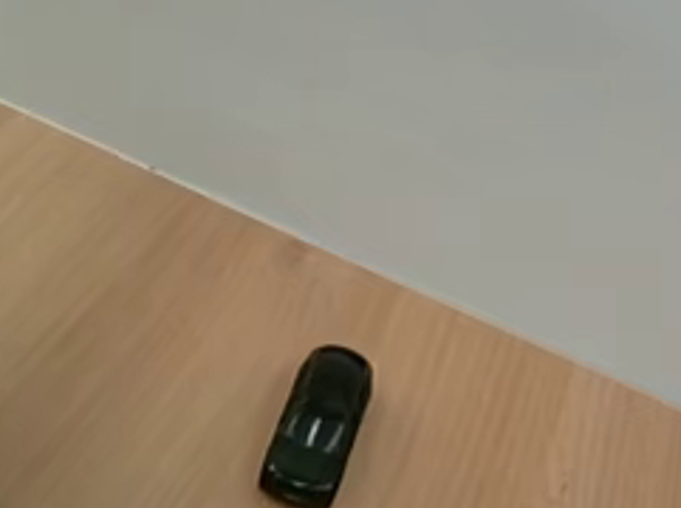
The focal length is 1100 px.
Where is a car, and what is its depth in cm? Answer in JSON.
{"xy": [326, 404], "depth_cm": 38.6}
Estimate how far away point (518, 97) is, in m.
0.410
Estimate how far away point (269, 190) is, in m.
0.468
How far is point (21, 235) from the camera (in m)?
0.424
